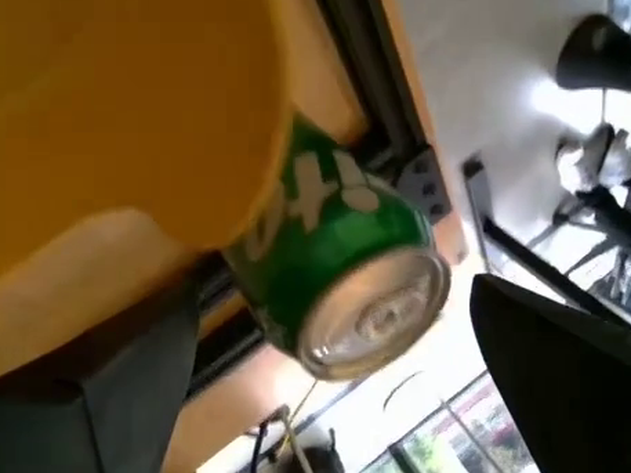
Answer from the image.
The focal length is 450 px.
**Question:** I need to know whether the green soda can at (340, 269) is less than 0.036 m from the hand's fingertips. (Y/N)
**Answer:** Y.

